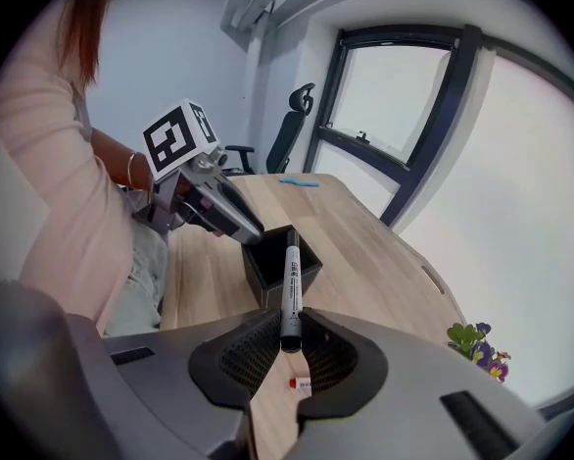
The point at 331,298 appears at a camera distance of 0.277 m.
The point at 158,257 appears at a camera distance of 0.215 m.
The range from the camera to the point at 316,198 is 0.555 m.
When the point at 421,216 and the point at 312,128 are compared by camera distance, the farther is the point at 312,128.
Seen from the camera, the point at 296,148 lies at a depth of 1.227 m.
